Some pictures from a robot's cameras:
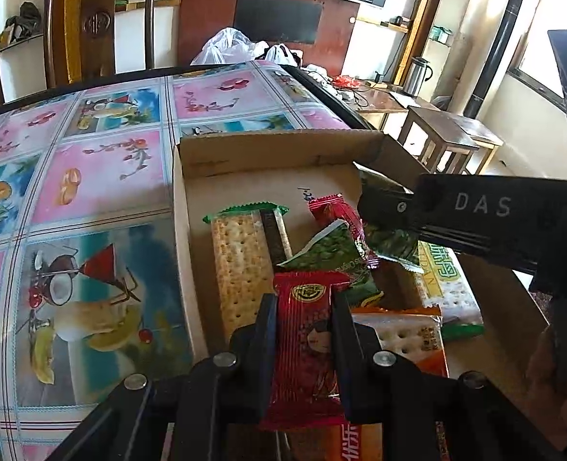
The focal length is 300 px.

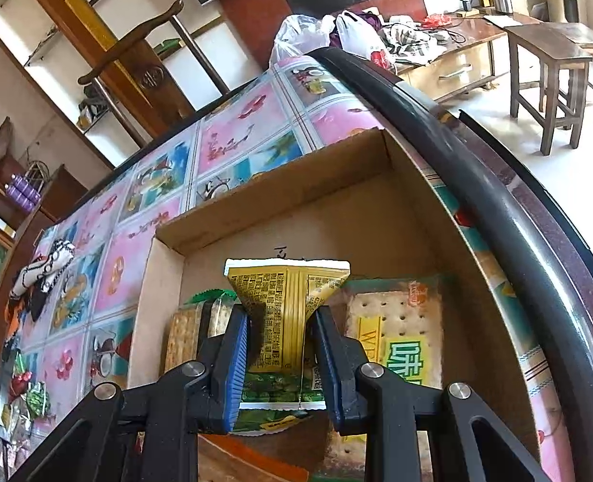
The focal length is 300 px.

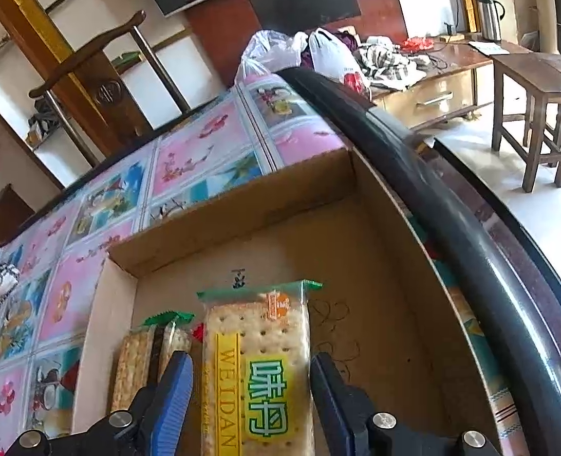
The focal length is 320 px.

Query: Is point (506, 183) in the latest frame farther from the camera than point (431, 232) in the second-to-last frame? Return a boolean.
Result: true
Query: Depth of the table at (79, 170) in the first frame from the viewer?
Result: 9.3 in
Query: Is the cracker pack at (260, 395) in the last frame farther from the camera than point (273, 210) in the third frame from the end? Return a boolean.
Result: false
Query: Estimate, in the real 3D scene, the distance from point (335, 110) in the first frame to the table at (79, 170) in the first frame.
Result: 13.5 in
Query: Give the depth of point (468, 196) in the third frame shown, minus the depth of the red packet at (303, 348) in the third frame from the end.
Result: 4.3 in
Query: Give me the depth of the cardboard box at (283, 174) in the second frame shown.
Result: 8.2 in
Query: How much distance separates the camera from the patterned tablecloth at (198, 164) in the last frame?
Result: 13.7 in
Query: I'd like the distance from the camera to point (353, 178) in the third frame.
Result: 8.3 in
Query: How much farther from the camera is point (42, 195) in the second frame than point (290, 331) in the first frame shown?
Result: 41.3 in
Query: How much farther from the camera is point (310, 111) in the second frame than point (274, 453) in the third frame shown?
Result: 7.6 in
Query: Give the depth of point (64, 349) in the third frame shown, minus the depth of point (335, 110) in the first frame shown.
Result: -6.9 in
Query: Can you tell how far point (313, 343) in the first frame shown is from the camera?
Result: 3.9 in
